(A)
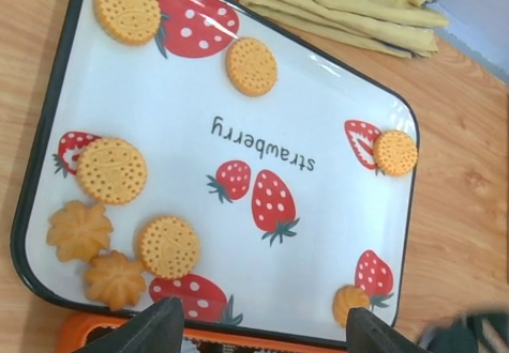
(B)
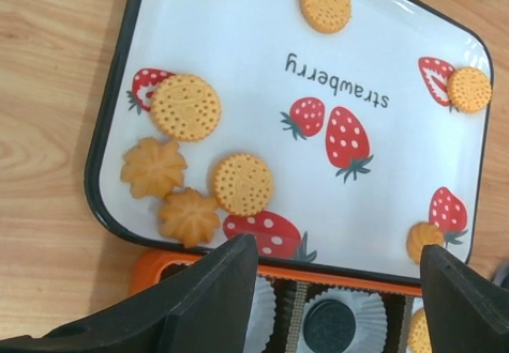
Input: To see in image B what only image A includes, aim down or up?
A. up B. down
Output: A. up
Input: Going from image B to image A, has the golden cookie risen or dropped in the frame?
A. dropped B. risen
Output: A. dropped
